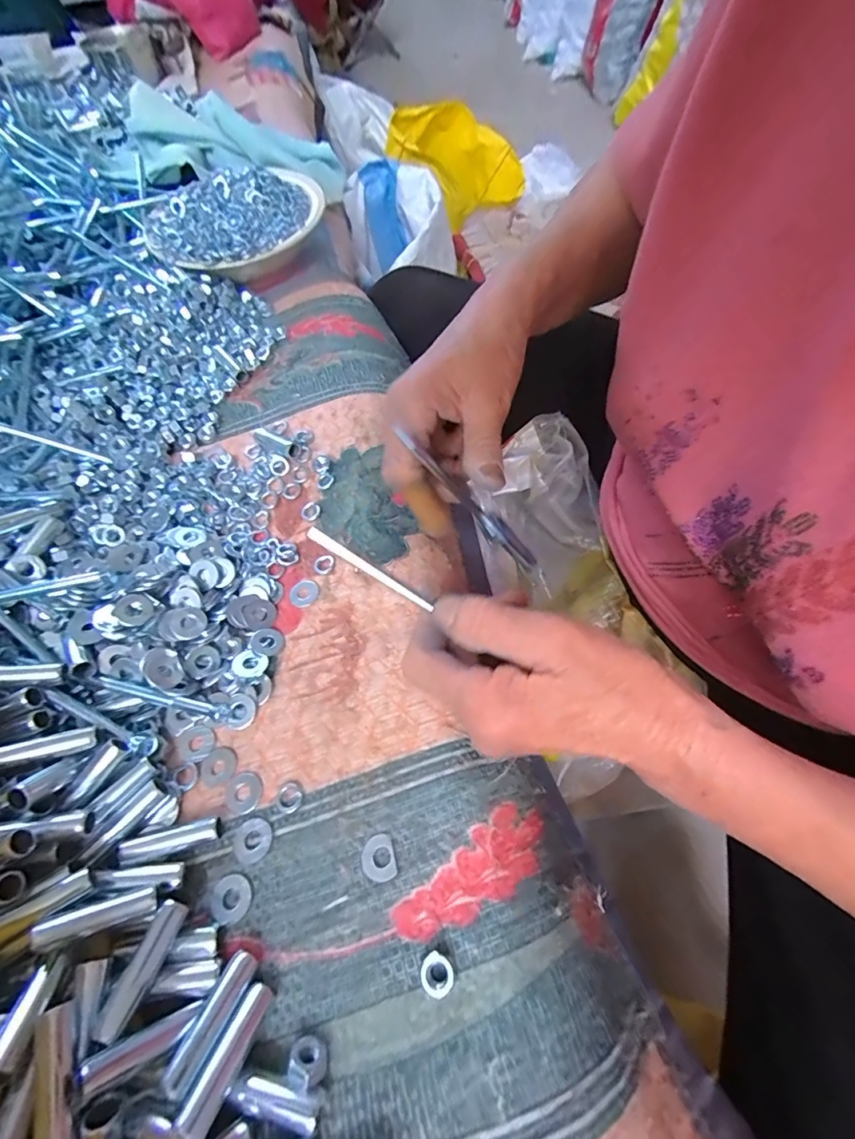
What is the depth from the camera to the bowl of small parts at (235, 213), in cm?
47.1
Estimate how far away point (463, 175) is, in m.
0.902
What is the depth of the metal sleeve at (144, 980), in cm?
18.7
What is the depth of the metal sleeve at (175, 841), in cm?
22.2
